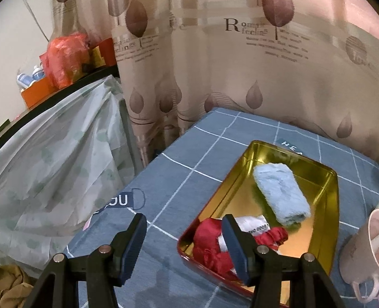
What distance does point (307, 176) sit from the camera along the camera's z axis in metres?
0.253

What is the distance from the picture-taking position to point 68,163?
19.39 inches

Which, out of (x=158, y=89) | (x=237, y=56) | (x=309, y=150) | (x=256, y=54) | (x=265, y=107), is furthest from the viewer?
(x=158, y=89)

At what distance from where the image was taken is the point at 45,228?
421mm

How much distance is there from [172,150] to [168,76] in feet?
1.189

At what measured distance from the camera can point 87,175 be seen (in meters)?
0.557

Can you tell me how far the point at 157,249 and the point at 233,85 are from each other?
46.5 cm

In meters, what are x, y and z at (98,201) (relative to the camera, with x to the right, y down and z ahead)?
(-0.366, 0.180, 0.571)

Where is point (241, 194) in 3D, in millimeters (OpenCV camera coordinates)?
(84, 64, 250)

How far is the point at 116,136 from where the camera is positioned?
61.2cm

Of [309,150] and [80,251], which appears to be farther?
[309,150]

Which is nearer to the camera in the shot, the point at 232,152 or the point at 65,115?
the point at 232,152

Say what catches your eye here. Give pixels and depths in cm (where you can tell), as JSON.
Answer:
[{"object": "blue cloth", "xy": [186, 158], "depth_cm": 32.8}, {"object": "orange box", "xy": [34, 92]}, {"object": "translucent white sheet", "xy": [43, 161], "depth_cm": 40.6}, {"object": "red plastic bag", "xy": [64, 57], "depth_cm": 40.8}]

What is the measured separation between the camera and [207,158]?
12.97 inches

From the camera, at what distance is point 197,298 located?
0.135 m

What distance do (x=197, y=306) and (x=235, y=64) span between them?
1.736 ft

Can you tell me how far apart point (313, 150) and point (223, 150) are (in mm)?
229

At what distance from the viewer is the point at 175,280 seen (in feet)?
0.510
